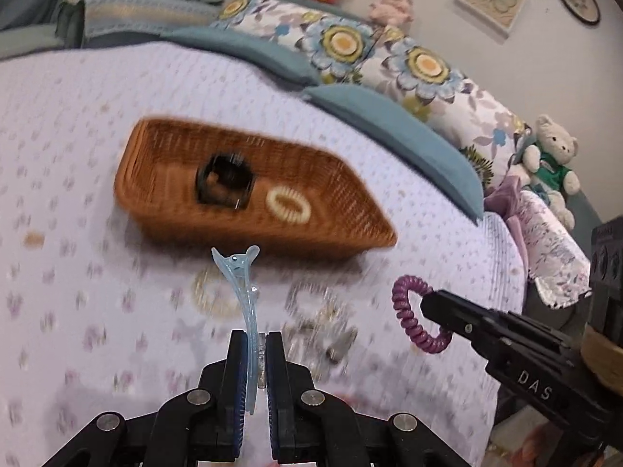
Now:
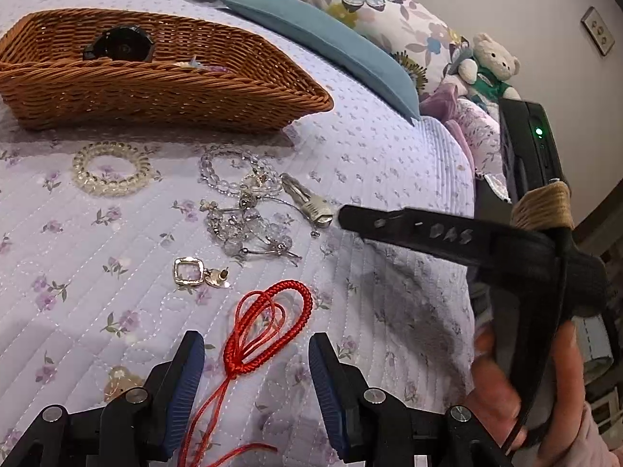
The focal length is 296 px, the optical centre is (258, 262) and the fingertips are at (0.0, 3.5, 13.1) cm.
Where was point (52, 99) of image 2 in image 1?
[175, 230]
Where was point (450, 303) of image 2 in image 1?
[470, 410]
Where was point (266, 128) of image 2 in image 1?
[340, 257]
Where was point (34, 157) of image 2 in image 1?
[160, 272]
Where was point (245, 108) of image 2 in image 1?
[325, 247]
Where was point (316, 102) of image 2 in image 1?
[383, 241]
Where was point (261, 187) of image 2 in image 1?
[331, 321]
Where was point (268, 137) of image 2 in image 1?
[341, 264]
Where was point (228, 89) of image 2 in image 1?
[314, 240]
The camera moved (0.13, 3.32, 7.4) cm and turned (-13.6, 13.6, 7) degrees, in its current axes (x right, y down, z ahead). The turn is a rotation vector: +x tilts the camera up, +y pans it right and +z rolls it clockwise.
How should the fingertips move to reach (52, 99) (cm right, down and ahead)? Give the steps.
Same point in image 1: (175, 230)
Lens distortion: too large to triangulate
Depth: about 12.8 cm
Right of the camera: about -12.7 cm
Down from the camera: about -10.0 cm
Offset = (right, down, depth) - fingertips = (-12.7, -10.0, 12.8) - (0.0, 3.5, 13.1) = (-12.7, -13.5, -0.3) cm
Between the fingers? no
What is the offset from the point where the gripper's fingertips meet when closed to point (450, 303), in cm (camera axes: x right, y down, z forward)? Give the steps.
Same point in image 1: (470, 410)
Lens distortion: too large to triangulate
Depth: about 23.4 cm
Right of the camera: about 18.0 cm
Down from the camera: about 3.8 cm
Offset = (right, down, depth) - fingertips = (18.0, 3.8, 23.4) - (0.0, 3.5, 13.1) = (18.0, 0.3, 10.3) cm
Between the fingers? no
